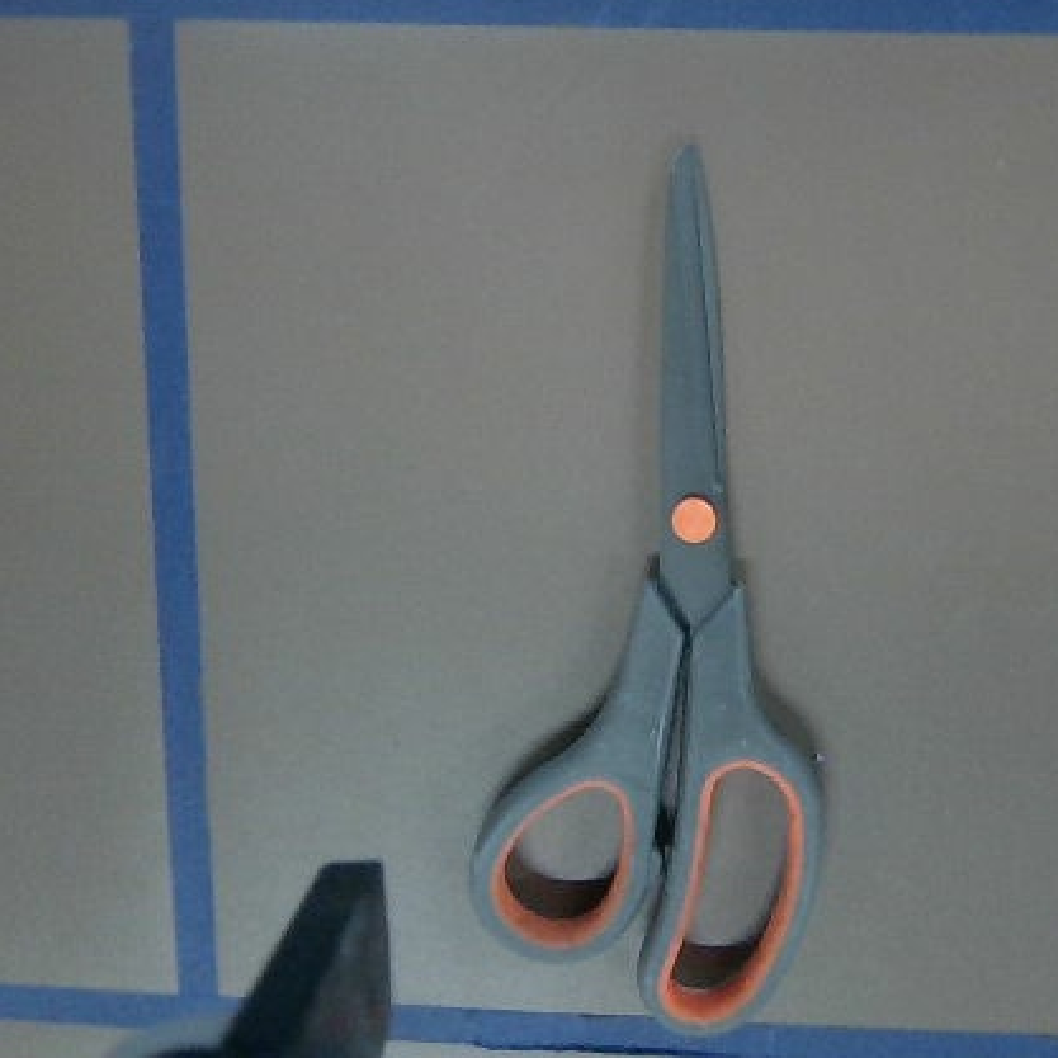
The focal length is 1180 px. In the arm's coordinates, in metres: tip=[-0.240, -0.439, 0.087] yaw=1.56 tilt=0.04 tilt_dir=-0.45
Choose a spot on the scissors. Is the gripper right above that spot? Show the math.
Scissors: at (681, 716)
Spot straight below the gripper: (714, 650)
Gap right in the picture ≈ -0.008 m
Gap up in the picture ≈ -0.017 m
Picture right, in the arm's axes = (cos(yaw), sin(yaw)) = (cos(1.56), sin(1.56)) = (0.011, 1.000)
Picture up, in the arm's axes = (-sin(yaw), cos(yaw)) = (-1.000, 0.011)
Move = gap right × picture right + gap up × picture up = -0.008 × (0.011, 1.000) + (-0.017) × (-1.000, 0.011) = (0.017, -0.008) m
New position = tip + move = (-0.240, -0.439) + (0.017, -0.008) = (-0.223, -0.447) m
Length of the move = √(0.017² + (-0.008)²) = 0.019 m
Lined up (within 0.02 m)? 0.019 < 0.02, so yes
